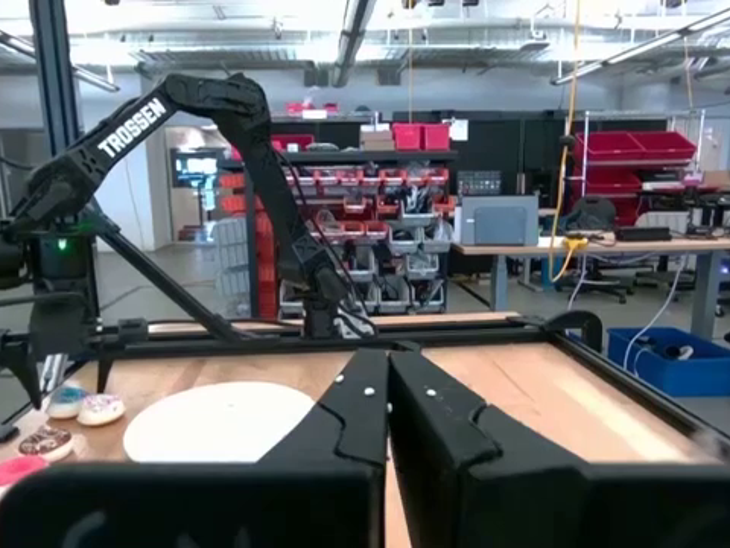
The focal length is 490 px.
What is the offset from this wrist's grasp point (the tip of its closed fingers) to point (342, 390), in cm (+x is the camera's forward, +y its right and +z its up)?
(-3.0, -0.7, 0.0)

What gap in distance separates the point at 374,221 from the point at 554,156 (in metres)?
2.192

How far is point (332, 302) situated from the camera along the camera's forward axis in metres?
0.753

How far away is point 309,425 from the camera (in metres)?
0.067

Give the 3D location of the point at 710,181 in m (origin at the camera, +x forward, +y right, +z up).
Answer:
(3.533, 2.388, 0.637)

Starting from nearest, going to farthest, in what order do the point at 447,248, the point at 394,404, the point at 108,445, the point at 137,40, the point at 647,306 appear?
1. the point at 394,404
2. the point at 108,445
3. the point at 447,248
4. the point at 647,306
5. the point at 137,40

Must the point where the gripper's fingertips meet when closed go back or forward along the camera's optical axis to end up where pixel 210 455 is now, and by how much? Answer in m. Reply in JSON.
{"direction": "forward", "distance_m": 0.335}

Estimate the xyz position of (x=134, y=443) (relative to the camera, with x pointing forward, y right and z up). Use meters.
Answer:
(0.449, -0.217, -0.160)

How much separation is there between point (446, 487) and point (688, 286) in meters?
4.335

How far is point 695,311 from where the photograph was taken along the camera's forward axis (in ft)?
8.931

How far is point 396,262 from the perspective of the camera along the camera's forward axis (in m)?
2.369

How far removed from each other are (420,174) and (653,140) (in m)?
2.014

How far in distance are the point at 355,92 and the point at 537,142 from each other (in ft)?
6.127

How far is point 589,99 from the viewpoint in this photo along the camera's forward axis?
4999 millimetres

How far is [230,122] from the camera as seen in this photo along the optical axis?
63.2cm

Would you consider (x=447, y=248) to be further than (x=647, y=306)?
No

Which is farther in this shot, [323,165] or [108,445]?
[323,165]

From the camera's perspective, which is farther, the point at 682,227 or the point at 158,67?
the point at 158,67

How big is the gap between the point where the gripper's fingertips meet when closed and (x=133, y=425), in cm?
45.9

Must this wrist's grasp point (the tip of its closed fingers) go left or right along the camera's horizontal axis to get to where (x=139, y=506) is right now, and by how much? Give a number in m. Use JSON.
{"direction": "left", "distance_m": 0.020}

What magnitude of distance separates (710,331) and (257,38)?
414.1 centimetres

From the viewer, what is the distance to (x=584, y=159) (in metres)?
3.394

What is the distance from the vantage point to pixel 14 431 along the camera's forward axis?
50.5 centimetres

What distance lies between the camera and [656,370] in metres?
2.291

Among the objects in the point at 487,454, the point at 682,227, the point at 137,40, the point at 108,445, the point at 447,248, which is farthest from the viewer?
the point at 137,40

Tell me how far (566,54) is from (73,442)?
17.522 feet

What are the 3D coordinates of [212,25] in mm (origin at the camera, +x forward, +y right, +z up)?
(4254, -1351, 2195)
